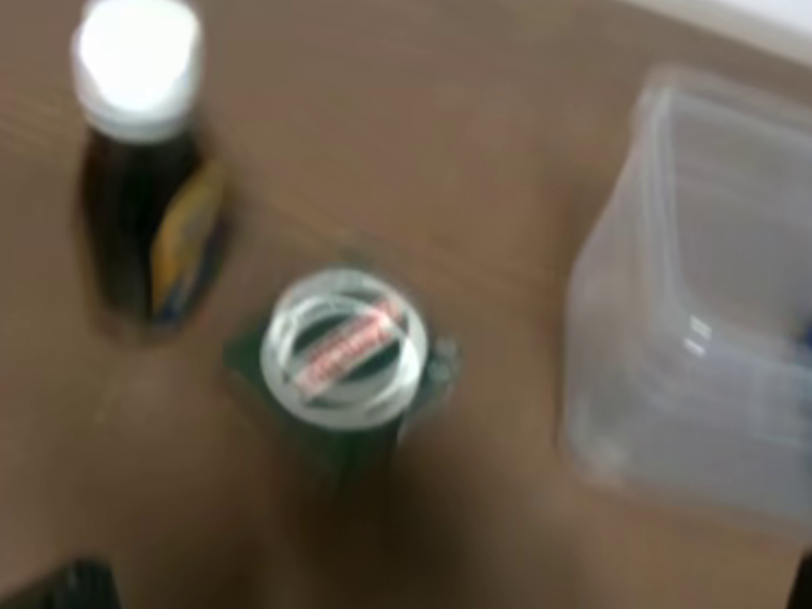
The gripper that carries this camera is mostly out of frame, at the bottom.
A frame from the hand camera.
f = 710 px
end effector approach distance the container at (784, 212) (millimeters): 231
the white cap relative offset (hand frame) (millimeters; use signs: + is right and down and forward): [-80, -62, +134]
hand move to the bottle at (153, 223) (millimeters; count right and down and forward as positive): [-88, -8, +143]
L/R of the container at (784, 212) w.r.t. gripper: right
